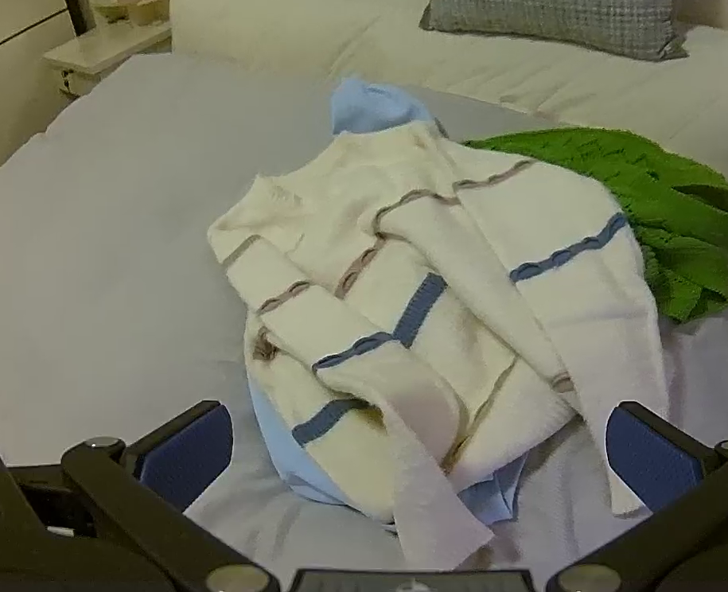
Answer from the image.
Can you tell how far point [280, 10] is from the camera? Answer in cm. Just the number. 113.6
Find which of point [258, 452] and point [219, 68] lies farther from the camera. point [219, 68]
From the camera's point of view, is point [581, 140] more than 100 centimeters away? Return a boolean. False
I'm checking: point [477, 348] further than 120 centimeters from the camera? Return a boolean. False
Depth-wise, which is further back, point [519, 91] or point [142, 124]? point [142, 124]
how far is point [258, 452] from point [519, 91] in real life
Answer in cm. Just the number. 61.5
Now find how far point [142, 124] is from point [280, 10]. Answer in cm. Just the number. 37.2
